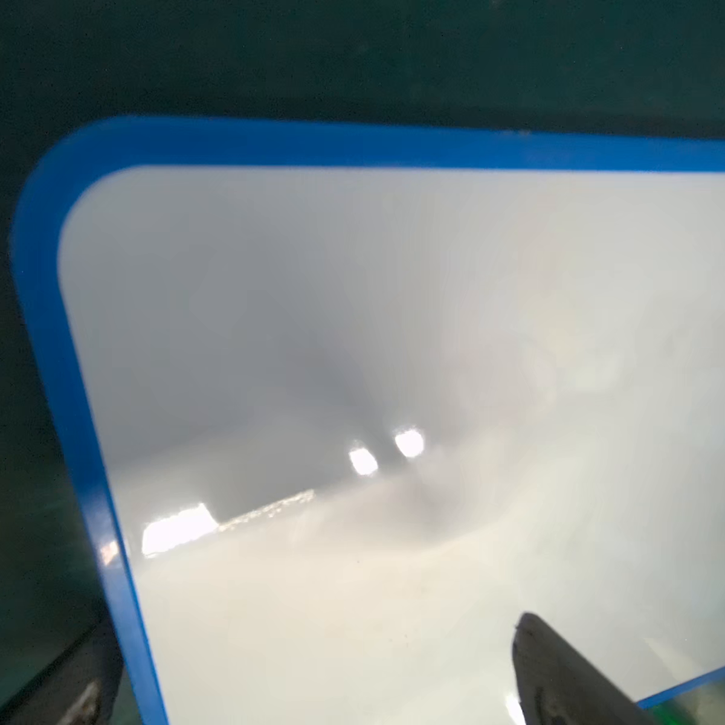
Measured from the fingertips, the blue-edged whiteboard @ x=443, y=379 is 5.8 centimeters away.
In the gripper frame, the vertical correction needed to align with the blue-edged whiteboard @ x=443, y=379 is 4.7 centimeters up.
